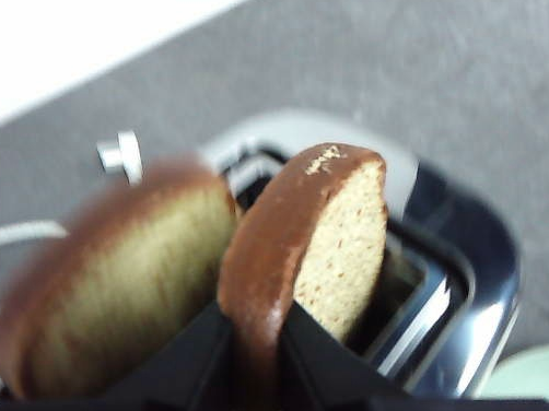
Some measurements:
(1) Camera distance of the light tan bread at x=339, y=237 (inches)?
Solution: Around 5.9 inches.
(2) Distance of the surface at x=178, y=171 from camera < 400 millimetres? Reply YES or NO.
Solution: YES
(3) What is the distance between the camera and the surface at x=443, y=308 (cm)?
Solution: Somewhere near 19.7 centimetres.
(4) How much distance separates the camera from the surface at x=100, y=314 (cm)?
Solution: The camera is 16.8 centimetres from the surface at x=100, y=314.
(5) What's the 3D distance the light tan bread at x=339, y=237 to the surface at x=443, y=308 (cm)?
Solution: approx 7.3 centimetres
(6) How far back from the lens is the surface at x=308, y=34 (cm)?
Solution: Depth: 66.0 centimetres.
